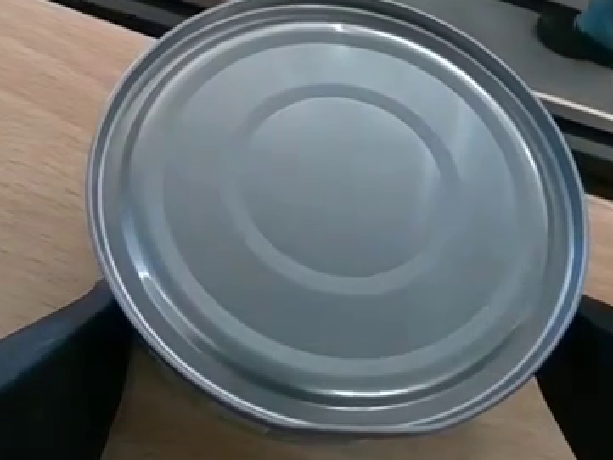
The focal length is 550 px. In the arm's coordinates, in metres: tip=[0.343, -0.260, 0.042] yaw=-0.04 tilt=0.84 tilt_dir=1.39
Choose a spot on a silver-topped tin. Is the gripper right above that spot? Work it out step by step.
Silver-topped tin: pixel (337, 211)
Going straight down, the gripper lands at: (332, 303)
Offset right in the picture ≈ -0.004 m
Offset up in the picture ≈ 0.009 m
Picture right, in the arm's axes = (cos(yaw), sin(yaw)) = (cos(-0.04), sin(-0.04)) = (0.999, -0.040)
Picture up, in the arm's axes = (-sin(yaw), cos(yaw)) = (0.040, 0.999)
Move = offset right × picture right + offset up × picture up = -0.004 × (0.999, -0.040) + 0.009 × (0.040, 0.999) = (-0.004, 0.009) m
Target = tip + move = (0.343, -0.260) + (-0.004, 0.009) = (0.339, -0.251) m
Distance to move = √((-0.004)² + 0.009²) = 0.010 m
Lined up (within 0.02 m)? 0.010 < 0.02, so yes
